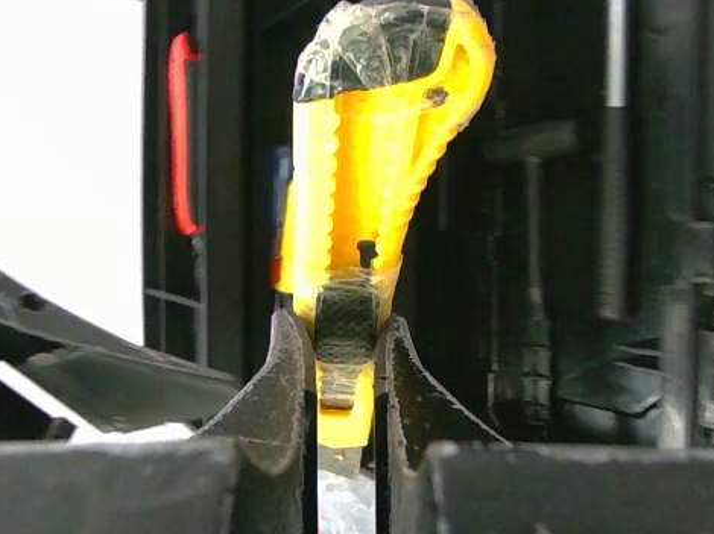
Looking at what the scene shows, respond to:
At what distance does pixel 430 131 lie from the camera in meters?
0.109

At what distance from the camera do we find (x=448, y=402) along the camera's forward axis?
0.299 feet

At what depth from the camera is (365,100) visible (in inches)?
4.16

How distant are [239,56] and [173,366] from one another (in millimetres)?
243

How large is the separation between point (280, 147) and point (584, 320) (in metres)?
0.238

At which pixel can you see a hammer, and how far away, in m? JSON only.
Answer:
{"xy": [614, 119], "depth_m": 0.353}

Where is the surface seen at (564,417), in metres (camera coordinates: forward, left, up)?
(0.401, -0.140, -0.102)

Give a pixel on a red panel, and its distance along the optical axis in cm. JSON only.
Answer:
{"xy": [183, 132], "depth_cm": 42.6}

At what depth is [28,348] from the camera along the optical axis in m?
0.203

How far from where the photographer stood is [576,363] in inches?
15.42

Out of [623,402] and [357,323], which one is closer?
[357,323]

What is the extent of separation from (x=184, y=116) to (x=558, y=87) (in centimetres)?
26.1

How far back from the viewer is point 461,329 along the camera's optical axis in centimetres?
43.1

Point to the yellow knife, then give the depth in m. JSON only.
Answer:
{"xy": [383, 164], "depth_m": 0.113}

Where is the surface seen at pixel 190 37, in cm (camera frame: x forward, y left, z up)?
(45.2, 12.8, 17.7)

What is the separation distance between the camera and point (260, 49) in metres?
0.428

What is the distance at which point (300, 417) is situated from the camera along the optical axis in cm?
8.7

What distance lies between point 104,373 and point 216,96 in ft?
0.725

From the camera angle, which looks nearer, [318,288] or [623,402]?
[318,288]

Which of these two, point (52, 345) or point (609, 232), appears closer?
point (52, 345)
